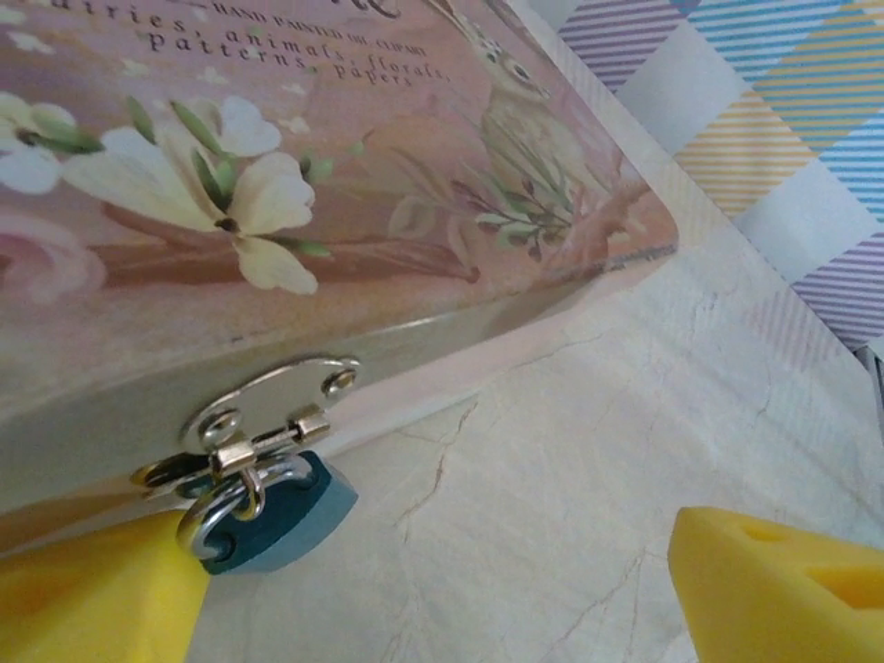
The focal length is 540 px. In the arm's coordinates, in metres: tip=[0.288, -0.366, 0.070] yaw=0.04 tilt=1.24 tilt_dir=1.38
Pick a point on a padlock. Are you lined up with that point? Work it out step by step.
Padlock: pixel (276, 511)
Spot straight below the gripper: (319, 606)
Error right in the picture ≈ -0.026 m
Error up in the picture ≈ 0.002 m
Picture right, in the arm's axes = (cos(yaw), sin(yaw)) = (cos(0.04), sin(0.04)) = (0.999, 0.040)
Picture up, in the arm's axes = (-sin(yaw), cos(yaw)) = (-0.040, 0.999)
Move = error right × picture right + error up × picture up = -0.026 × (0.999, 0.040) + 0.002 × (-0.040, 0.999) = (-0.026, 0.001) m
New position = tip + move = (0.288, -0.366) + (-0.026, 0.001) = (0.262, -0.365) m
Length of the move = √((-0.026)² + 0.001²) = 0.026 m
Lined up (within 0.02 m)? 0.026 ≥ 0.02, so no
